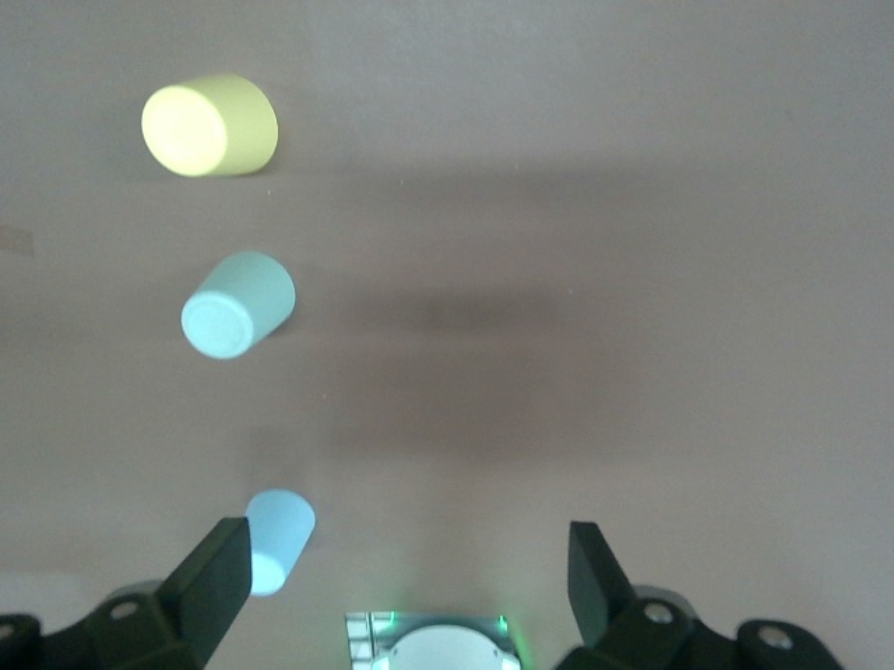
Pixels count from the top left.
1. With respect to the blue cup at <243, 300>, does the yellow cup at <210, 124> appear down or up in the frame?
Up.
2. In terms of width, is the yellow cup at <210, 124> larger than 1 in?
Yep.
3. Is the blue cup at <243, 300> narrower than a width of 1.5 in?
Nope.
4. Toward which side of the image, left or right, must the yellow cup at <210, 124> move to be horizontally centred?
Right.
